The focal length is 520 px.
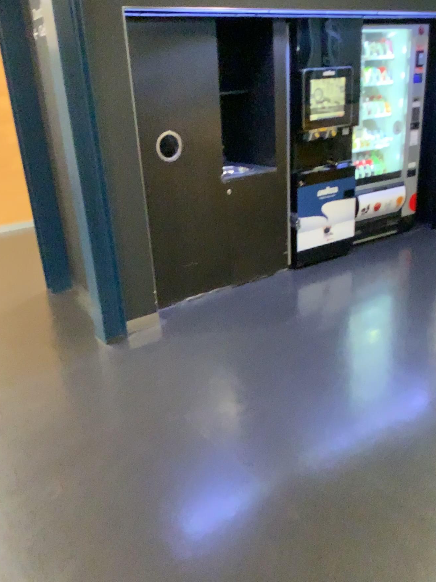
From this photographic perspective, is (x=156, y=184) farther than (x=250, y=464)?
Yes

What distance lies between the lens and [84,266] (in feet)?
10.5

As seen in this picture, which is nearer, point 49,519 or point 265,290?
point 49,519

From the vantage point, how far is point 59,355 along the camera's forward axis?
3.17m

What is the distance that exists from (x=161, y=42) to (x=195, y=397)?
6.94 ft

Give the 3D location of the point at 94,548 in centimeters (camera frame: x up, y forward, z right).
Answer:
(-89, 181, -43)

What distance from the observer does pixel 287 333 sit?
10.7 ft

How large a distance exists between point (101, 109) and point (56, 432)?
5.62ft

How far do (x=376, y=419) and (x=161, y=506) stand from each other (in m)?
1.05

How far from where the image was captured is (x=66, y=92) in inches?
108

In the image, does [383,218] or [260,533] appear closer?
[260,533]

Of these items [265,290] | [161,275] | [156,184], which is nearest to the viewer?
[156,184]

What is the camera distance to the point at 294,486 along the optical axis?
203 cm

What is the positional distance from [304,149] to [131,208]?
5.41 feet

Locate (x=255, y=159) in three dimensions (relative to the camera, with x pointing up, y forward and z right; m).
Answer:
(1.01, 4.01, 0.29)

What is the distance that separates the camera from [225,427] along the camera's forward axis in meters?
2.41

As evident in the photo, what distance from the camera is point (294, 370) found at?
285 cm

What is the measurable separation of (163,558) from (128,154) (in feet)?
7.16

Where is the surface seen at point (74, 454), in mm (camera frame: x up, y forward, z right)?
(-710, 2280, -624)

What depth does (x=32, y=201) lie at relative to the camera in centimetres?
389

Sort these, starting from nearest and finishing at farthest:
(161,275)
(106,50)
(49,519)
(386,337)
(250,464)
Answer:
1. (49,519)
2. (250,464)
3. (106,50)
4. (386,337)
5. (161,275)

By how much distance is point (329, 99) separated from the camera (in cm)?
396

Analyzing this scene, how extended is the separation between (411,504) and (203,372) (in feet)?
4.25
